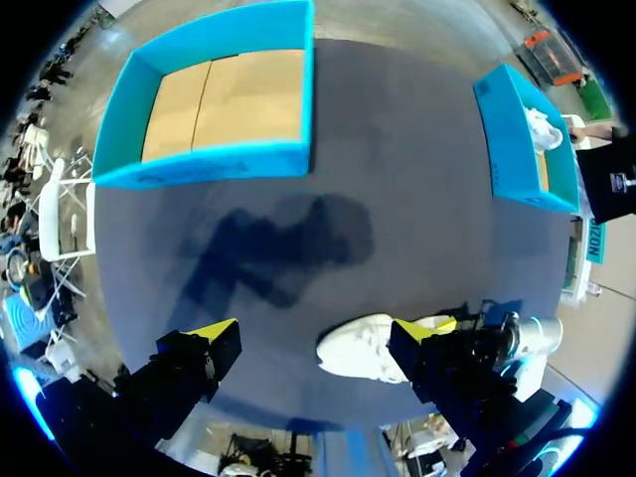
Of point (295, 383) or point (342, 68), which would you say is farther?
point (295, 383)

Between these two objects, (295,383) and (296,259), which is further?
(295,383)

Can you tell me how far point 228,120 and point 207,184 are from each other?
0.122 meters

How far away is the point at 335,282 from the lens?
0.352 metres

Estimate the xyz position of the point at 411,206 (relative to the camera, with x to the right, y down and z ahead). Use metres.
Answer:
(0.168, -0.065, 0.338)

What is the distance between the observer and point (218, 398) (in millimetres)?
386

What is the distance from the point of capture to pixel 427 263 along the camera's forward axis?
13.86 inches

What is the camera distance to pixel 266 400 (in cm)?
38.6

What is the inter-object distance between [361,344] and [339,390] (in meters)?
0.184

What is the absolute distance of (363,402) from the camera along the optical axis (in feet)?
1.287

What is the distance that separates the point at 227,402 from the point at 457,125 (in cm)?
84.9

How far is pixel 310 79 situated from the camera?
7.07 inches

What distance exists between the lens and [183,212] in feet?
1.080

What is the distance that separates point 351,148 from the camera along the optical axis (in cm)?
32.3

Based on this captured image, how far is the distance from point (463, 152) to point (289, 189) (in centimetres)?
36.2

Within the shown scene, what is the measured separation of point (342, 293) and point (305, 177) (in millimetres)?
205

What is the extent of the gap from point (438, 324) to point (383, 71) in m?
0.520

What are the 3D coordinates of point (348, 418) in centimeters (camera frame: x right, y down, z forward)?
(8.3, 45.6, 40.0)

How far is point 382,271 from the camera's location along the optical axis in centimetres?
35.1

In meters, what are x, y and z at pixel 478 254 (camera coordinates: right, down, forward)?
(0.349, 0.025, 0.354)

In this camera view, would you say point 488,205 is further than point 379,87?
Yes
